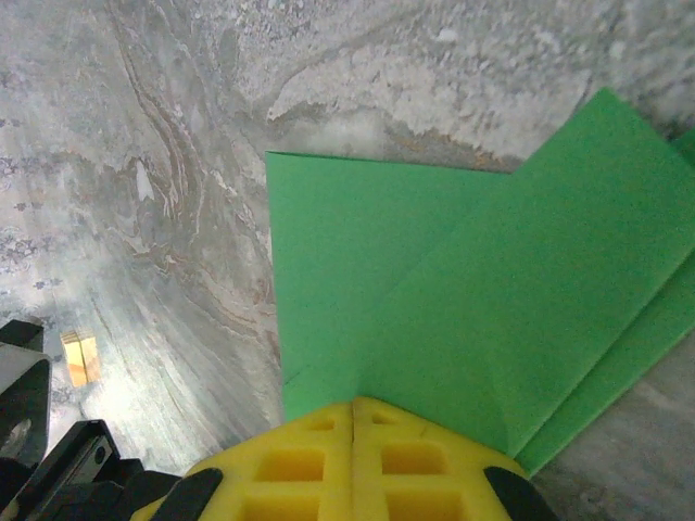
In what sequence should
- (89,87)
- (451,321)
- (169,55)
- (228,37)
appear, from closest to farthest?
(451,321), (228,37), (169,55), (89,87)

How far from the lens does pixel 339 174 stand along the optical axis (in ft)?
0.277

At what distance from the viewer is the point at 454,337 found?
0.070 metres

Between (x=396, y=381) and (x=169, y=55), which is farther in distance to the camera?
(x=169, y=55)

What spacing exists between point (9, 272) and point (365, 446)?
0.719m

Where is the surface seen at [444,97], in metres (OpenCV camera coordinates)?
(0.015, -0.025, 0.065)

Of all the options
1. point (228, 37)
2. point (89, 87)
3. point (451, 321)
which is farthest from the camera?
point (89, 87)

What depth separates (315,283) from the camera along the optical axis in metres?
0.097

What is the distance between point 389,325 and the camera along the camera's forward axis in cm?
8.1

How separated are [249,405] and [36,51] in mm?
336

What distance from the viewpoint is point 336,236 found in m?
0.088

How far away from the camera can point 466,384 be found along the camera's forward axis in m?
0.070

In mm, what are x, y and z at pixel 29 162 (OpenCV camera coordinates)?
(-375, -116, 493)

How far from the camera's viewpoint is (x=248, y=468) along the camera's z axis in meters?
0.065

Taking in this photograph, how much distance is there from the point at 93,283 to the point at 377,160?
1.092 ft

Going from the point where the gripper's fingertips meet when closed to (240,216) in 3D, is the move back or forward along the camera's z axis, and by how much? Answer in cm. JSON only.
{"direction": "forward", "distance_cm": 2.9}

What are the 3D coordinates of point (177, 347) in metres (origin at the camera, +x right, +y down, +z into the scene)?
(-0.080, 0.040, 0.196)

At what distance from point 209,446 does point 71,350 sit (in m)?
0.386

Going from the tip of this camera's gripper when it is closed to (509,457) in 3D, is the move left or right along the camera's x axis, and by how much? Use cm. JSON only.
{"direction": "right", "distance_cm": 2.4}

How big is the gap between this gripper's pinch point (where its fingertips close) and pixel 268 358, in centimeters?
4.3

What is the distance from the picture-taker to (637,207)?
0.047m

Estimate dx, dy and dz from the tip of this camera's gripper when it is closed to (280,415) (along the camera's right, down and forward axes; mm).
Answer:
(-22, 12, 36)

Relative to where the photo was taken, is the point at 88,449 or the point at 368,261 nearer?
the point at 368,261

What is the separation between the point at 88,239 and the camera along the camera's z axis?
0.311 meters

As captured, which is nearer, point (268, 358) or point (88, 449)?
point (268, 358)

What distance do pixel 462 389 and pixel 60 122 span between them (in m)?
0.351

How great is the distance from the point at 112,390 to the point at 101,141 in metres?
0.245
